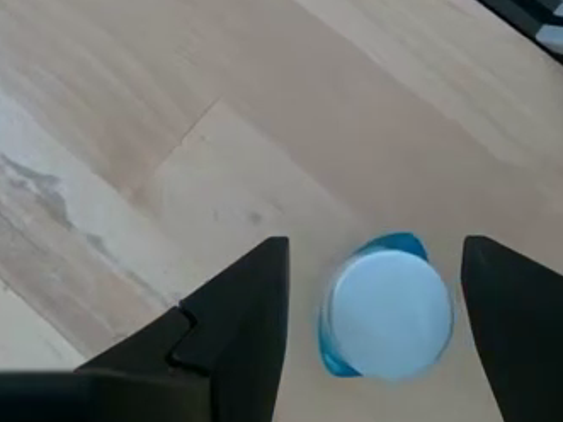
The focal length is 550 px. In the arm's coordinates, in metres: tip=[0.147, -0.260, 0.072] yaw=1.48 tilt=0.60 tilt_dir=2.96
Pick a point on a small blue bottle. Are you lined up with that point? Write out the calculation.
Small blue bottle: pixel (386, 313)
Where the gripper would land, going straight down: (373, 254)
Gap right in the image ≈ 0.000 m
Gap up in the image ≈ -0.010 m
Image right, in the arm's axes = (cos(yaw), sin(yaw)) = (cos(1.48), sin(1.48)) = (0.091, 0.996)
Image up, in the arm's axes = (-sin(yaw), cos(yaw)) = (-0.996, 0.091)
Move = gap right × image right + gap up × image up = 0.000 × (0.091, 0.996) + (-0.010) × (-0.996, 0.091) = (0.010, -0.001) m
New position = tip + move = (0.147, -0.260) + (0.010, -0.001) = (0.157, -0.261) m
Distance to move = √(0.010² + (-0.001)²) = 0.010 m
Lined up (within 0.02 m)? 0.010 < 0.02, so yes
